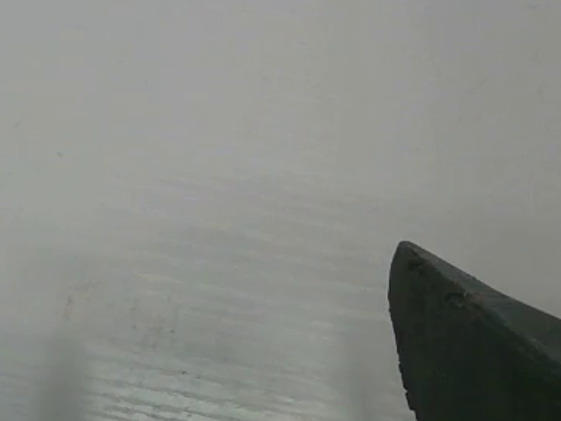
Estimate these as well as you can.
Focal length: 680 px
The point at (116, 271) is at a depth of 7.5 inches.
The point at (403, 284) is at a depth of 5.6 inches.
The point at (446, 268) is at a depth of 5.1 inches.
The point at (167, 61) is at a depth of 8.8 inches.
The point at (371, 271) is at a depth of 7.7 inches.
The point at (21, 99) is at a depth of 8.4 inches.
